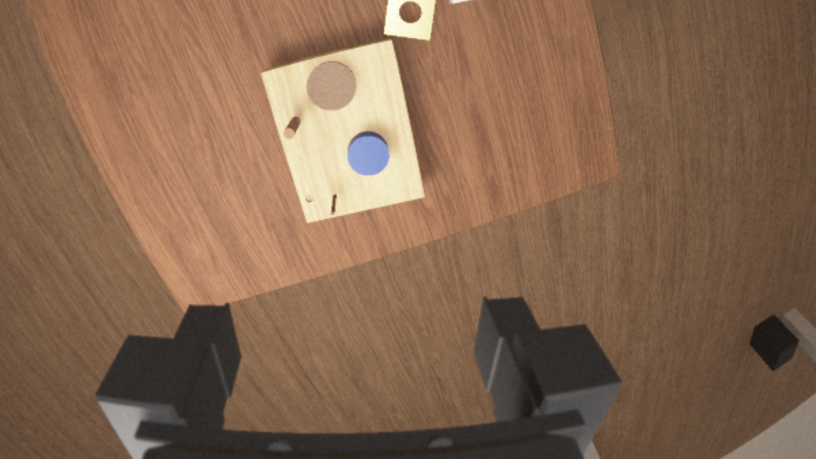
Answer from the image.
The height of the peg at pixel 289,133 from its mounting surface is 5.3 cm.
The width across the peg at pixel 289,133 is 1.2 cm.
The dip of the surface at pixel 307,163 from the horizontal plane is 0°.
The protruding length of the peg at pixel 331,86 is 0.8 cm.
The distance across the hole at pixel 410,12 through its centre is 2.7 cm.
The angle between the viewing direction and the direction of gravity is 29°.
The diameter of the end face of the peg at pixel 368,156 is 4.7 cm.
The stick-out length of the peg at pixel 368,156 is 2.1 cm.
